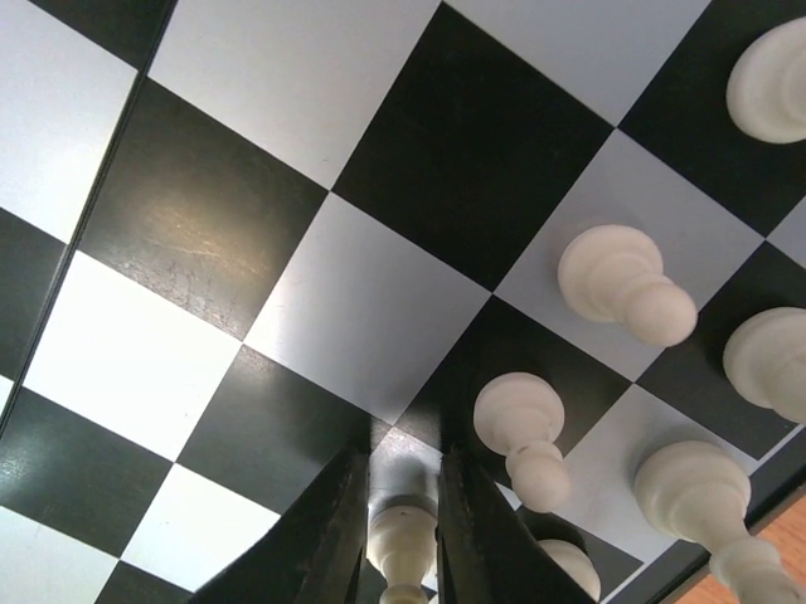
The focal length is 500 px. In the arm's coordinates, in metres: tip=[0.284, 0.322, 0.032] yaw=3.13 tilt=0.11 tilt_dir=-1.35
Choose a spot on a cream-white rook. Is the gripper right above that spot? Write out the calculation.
Cream-white rook: pixel (765, 351)
Going straight down, the gripper lands at: (409, 471)
Error right in the image ≈ 0.058 m
Error up in the image ≈ 0.030 m
Image right, in the arm's axes = (cos(yaw), sin(yaw)) = (cos(3.13), sin(3.13)) = (-1.000, 0.012)
Image up, in the arm's axes = (-sin(yaw), cos(yaw)) = (-0.012, -1.000)
Move = error right · image right + error up · image up = 0.058 · (-1.000, 0.012) + 0.030 · (-0.012, -1.000) = (-0.058, -0.029) m
New position = tip + move = (0.284, 0.322) + (-0.058, -0.029) = (0.226, 0.293) m
Distance to move = √((-0.058)² + (-0.029)²) = 0.065 m
Lined up (within 0.02 m)? 0.065 ≥ 0.02, so no
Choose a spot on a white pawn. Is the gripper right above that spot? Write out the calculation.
White pawn: pixel (613, 282)
Going straight down, the gripper lands at: (409, 471)
Error right in the image ≈ 0.028 m
Error up in the image ≈ 0.043 m
Image right, in the arm's axes = (cos(yaw), sin(yaw)) = (cos(3.13), sin(3.13)) = (-1.000, 0.012)
Image up, in the arm's axes = (-sin(yaw), cos(yaw)) = (-0.012, -1.000)
Move = error right · image right + error up · image up = 0.028 · (-1.000, 0.012) + 0.043 · (-0.012, -1.000) = (-0.029, -0.043) m
New position = tip + move = (0.284, 0.322) + (-0.029, -0.043) = (0.255, 0.279) m
Distance to move = √((-0.029)² + (-0.043)²) = 0.052 m
Lined up (within 0.02 m)? 0.052 ≥ 0.02, so no
